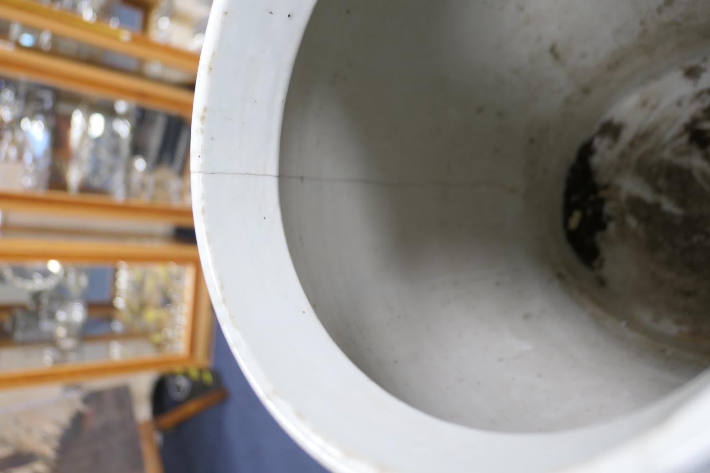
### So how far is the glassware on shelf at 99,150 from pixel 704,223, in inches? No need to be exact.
53 inches

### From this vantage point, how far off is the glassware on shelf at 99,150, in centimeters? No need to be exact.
161 centimeters

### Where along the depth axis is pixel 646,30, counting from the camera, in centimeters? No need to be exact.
97 centimeters

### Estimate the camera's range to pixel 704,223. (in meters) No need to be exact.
0.98 meters

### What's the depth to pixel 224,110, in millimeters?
727 millimeters

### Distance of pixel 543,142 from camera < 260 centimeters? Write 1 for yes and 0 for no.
1

